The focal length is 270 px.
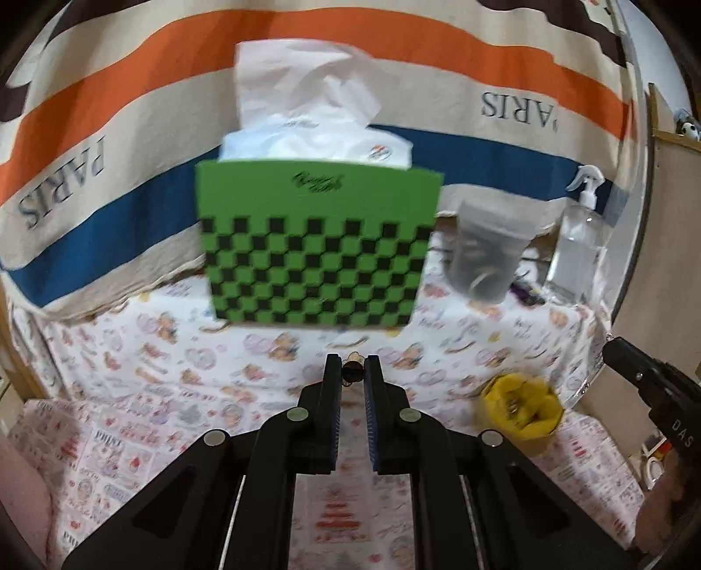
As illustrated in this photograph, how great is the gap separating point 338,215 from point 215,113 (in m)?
0.152

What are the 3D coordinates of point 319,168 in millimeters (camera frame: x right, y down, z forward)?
(-19, -80, 160)

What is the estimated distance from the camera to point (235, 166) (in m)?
0.152

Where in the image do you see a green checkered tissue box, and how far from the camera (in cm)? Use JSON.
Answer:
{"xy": [316, 245], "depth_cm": 18.8}

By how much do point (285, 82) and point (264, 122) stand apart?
0.137 ft

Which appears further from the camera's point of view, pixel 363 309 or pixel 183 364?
pixel 183 364

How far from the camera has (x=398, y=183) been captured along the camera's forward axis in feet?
0.558

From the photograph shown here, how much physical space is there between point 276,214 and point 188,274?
0.161 metres

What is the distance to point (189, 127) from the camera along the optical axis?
16.8 centimetres

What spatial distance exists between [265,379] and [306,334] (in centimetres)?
7.7

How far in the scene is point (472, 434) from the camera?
0.278 metres

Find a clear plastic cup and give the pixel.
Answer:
(489, 252)

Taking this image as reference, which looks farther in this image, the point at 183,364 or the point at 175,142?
the point at 183,364

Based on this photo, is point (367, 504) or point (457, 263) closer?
point (367, 504)

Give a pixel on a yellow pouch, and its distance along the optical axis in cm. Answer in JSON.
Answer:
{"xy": [523, 405], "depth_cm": 29.1}

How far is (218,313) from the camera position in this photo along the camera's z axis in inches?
8.27

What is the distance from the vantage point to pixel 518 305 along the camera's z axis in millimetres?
285

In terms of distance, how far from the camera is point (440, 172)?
0.285m

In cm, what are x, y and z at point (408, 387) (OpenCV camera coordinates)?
(7.2, 11.5, 30.8)

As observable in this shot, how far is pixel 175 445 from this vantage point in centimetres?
21.7
